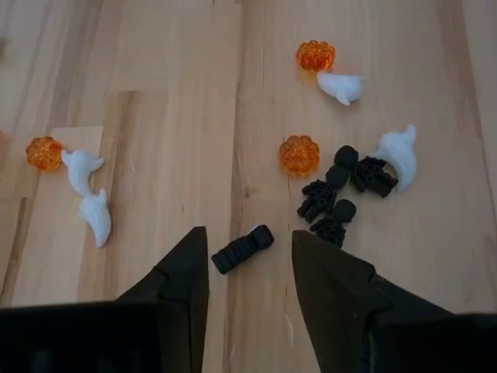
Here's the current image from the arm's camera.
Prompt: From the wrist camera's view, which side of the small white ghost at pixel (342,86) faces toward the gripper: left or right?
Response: Left

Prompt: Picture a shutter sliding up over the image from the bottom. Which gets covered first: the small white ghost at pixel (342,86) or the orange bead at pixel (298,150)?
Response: The orange bead

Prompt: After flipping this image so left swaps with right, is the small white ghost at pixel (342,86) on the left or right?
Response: Left

